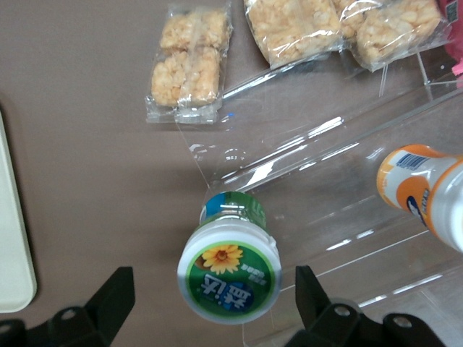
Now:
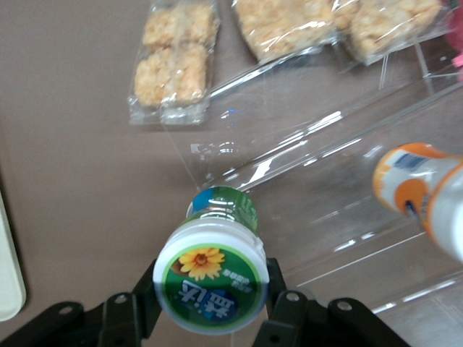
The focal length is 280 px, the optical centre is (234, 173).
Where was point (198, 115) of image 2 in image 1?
[211, 115]
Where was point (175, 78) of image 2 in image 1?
[191, 80]
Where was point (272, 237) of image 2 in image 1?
[276, 235]
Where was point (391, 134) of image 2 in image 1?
[392, 137]
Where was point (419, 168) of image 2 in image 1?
[420, 166]
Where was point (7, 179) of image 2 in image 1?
[24, 174]
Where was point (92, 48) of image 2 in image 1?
[110, 50]
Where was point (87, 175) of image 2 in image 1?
[101, 171]
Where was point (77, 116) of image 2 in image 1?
[93, 114]
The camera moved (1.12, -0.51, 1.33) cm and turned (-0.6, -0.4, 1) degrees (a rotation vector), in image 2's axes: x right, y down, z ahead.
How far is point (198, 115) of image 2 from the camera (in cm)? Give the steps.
Match in image 1: (211, 115)
Lens distortion: small
With the camera's turn undone = (211, 115) rotated by (0.6, 0.4, -1) degrees = (212, 112)
Disparity in x = 212 - 198 = 14 px
Pixels from centre = 212 - 234 = -22 px
Depth = (focal length * move right - pixels from centre * move ahead) / disparity = (280 * 1.12 - (-22) * 1.33) / 14 = (313.6 - (-29.26)) / 14 = 342.86 / 14 = 24.5 cm
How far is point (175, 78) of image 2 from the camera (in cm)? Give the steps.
Match in image 1: (191, 80)
Lens distortion: small
With the camera's turn undone = (191, 80) rotated by (0.6, 0.4, -1) degrees = (191, 78)
Disparity in x = 191 - 175 = 16 px
Pixels from centre = 191 - 234 = -43 px
Depth = (focal length * move right - pixels from centre * move ahead) / disparity = (280 * 1.12 - (-43) * 1.33) / 16 = (313.6 - (-57.19)) / 16 = 370.79 / 16 = 23.2 cm
